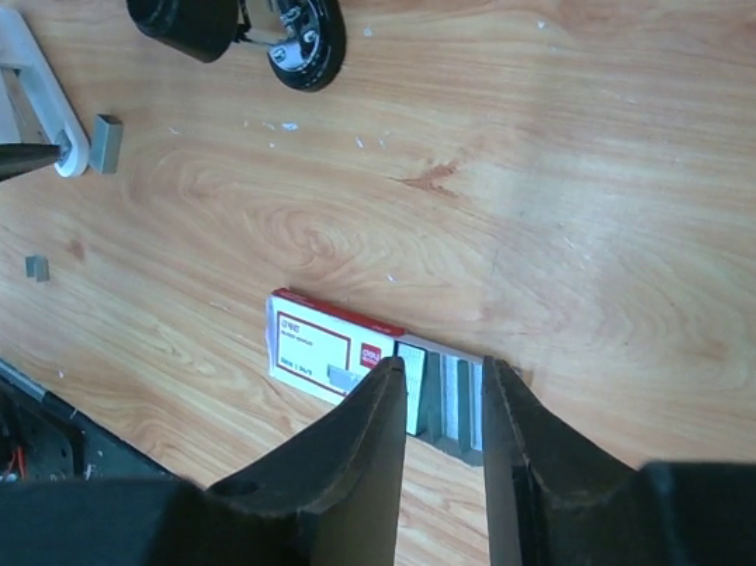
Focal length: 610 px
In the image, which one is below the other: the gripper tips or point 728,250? The gripper tips appear below point 728,250 in the image.
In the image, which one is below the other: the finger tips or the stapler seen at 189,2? In the image, the finger tips are below the stapler seen at 189,2.
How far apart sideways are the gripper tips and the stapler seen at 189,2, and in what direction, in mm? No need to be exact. It comes to 71 millimeters to the left.
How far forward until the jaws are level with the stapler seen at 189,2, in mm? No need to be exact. About 102 millimeters along the axis.
